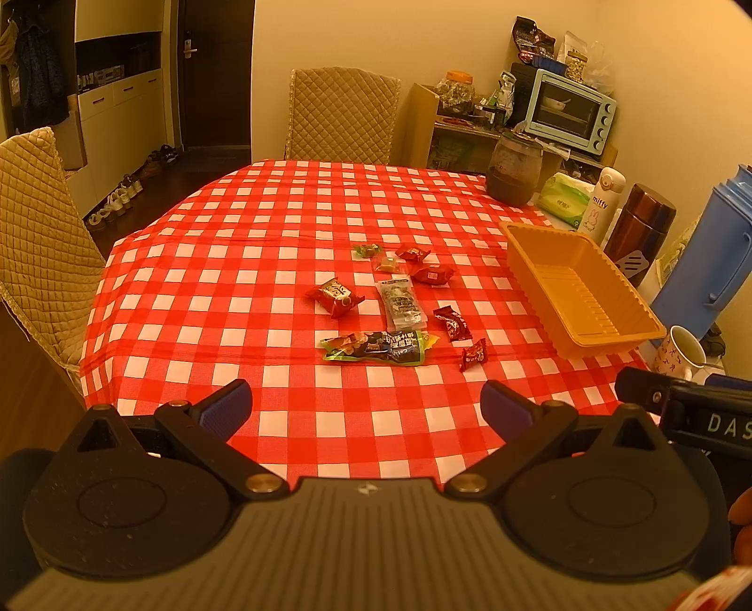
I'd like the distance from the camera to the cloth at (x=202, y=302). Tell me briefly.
Roughly 42.0 centimeters from the viewpoint.

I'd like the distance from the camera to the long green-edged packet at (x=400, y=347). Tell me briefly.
Roughly 38.6 centimeters from the viewpoint.

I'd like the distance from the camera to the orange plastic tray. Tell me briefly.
Roughly 50.4 centimeters from the viewpoint.

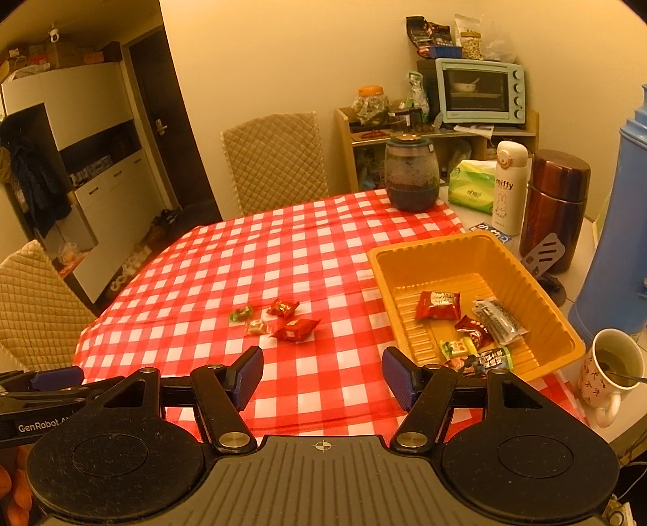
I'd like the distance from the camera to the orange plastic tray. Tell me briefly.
Roughly 45.4 centimeters from the viewpoint.

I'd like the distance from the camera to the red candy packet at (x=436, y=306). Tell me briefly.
Roughly 38.8 centimeters from the viewpoint.

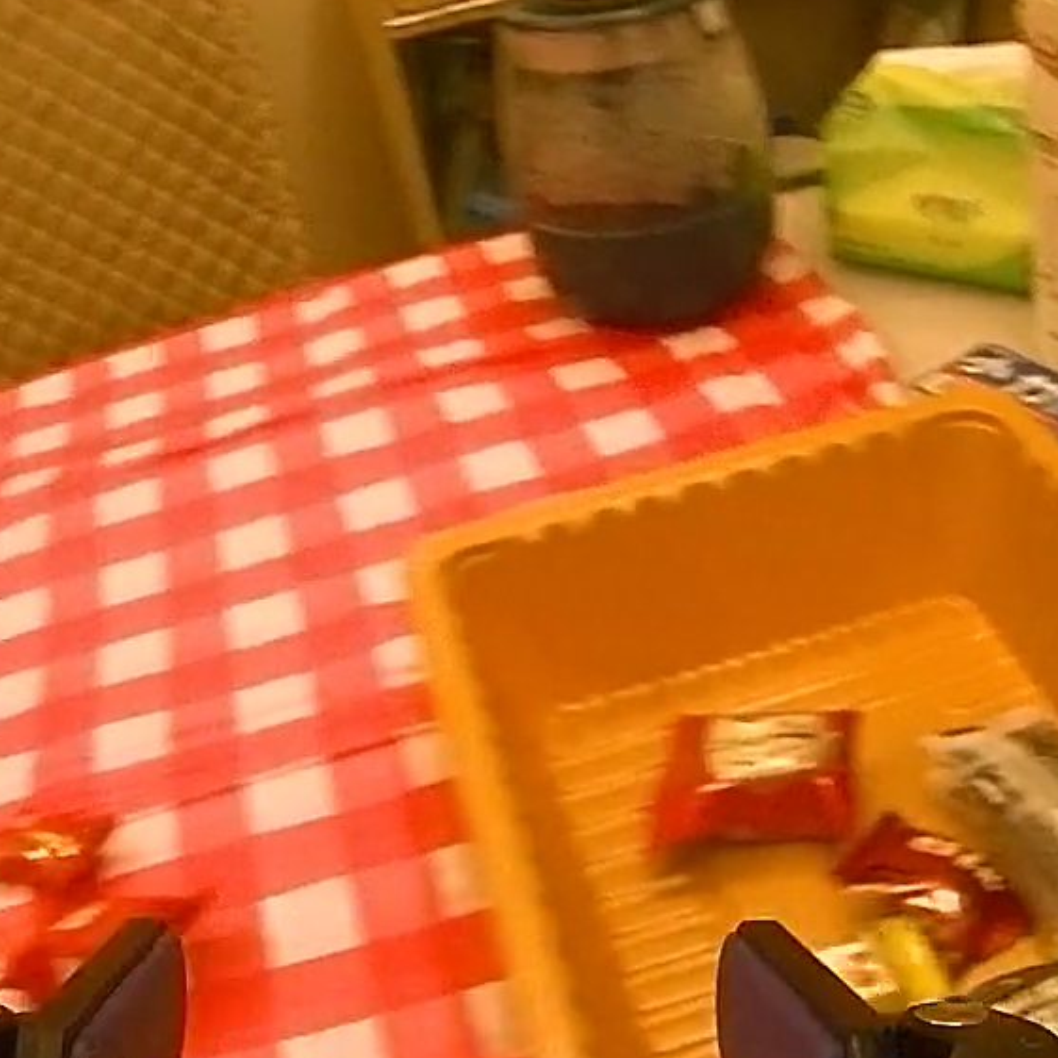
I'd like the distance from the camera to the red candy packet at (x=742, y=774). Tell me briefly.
Roughly 39.3 centimeters from the viewpoint.

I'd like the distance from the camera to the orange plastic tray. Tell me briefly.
Roughly 46.7 centimeters from the viewpoint.

